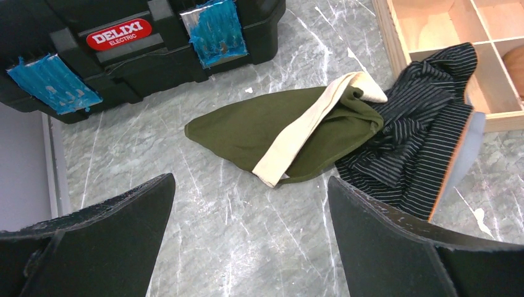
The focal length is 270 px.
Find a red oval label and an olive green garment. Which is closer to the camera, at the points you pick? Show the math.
Red oval label: pixel (120, 34), depth ~ 32.3 cm
Olive green garment: pixel (237, 130), depth ~ 38.2 cm
Depths: 32.3 < 38.2
Closer: red oval label
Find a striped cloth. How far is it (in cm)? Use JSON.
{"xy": [397, 166], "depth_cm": 30.2}
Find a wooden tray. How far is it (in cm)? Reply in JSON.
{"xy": [424, 25], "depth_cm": 43.1}
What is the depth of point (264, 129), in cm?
38.4
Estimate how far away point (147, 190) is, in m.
0.115
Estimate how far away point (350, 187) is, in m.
0.120
